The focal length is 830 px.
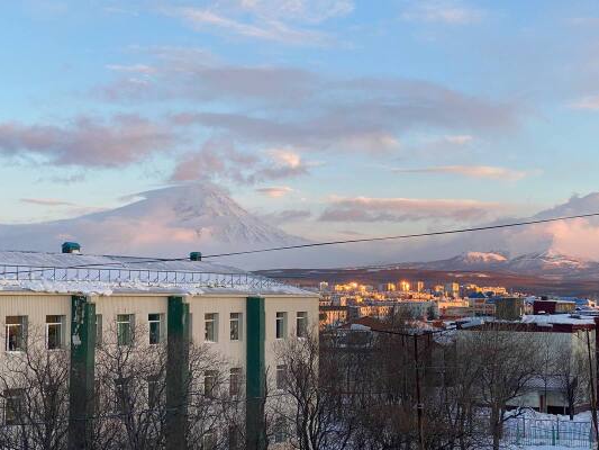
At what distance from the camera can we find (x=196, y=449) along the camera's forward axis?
108 feet

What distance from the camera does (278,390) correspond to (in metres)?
47.5

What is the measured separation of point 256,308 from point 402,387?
39.6 ft

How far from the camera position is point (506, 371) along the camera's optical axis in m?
58.9

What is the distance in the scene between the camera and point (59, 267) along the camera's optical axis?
139ft

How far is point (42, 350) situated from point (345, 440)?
14945 millimetres

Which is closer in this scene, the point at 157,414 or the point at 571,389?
the point at 157,414

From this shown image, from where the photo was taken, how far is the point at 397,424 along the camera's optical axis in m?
38.8

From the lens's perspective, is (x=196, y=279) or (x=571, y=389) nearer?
(x=196, y=279)

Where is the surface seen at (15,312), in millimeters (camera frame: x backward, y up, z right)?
(-34678, -3661, -11945)

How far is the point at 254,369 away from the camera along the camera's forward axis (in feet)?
152

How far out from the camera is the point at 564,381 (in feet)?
227

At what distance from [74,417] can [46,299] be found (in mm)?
5745

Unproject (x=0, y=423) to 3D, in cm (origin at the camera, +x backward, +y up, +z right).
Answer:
(-3178, -764, -1151)

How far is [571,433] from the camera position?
6147 cm

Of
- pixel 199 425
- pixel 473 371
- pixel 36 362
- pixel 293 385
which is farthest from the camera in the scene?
pixel 473 371

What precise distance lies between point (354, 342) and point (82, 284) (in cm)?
4131

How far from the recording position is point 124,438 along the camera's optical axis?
3194 centimetres

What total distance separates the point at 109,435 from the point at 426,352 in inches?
1446

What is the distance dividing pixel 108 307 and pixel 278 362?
12633 mm

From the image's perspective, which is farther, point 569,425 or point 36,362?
point 569,425

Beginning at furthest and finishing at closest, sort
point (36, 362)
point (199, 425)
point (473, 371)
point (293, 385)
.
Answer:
point (473, 371)
point (293, 385)
point (199, 425)
point (36, 362)

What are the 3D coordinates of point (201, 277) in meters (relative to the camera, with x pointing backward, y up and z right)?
(-50.67, -3.20, -5.98)
